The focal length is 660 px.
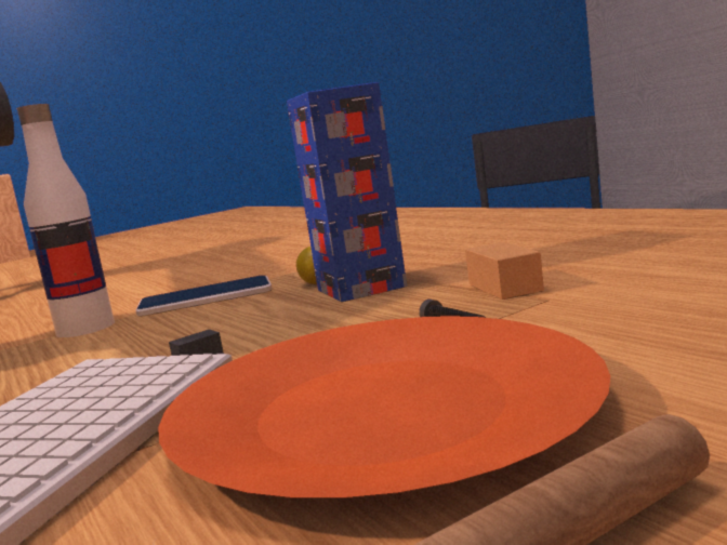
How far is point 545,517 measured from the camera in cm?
21.6

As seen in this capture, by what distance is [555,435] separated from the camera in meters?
0.278

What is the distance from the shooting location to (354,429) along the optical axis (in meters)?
0.340

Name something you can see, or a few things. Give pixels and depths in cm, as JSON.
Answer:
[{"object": "phone", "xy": [203, 295], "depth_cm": 71.6}, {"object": "box", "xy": [347, 190], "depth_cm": 61.5}, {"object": "block", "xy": [197, 344], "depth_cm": 50.3}, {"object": "bottle", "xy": [62, 233], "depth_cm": 63.2}]

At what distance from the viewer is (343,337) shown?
46.5cm

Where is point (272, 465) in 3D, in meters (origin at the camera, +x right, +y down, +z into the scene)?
(-0.042, 0.088, 0.301)

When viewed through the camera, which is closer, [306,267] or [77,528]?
[77,528]

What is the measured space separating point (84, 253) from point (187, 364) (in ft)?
0.888

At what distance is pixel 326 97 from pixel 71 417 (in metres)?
0.355

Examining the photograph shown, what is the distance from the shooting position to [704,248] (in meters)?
0.633

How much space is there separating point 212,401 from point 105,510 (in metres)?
0.094

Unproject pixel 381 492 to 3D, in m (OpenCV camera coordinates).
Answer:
(0.007, 0.083, 0.250)

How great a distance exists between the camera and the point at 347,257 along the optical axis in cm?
62.4

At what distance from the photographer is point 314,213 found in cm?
64.7

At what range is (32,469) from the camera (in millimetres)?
313

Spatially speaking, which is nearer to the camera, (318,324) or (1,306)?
(318,324)

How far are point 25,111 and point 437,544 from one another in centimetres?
59.5

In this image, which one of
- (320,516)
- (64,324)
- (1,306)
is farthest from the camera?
(1,306)
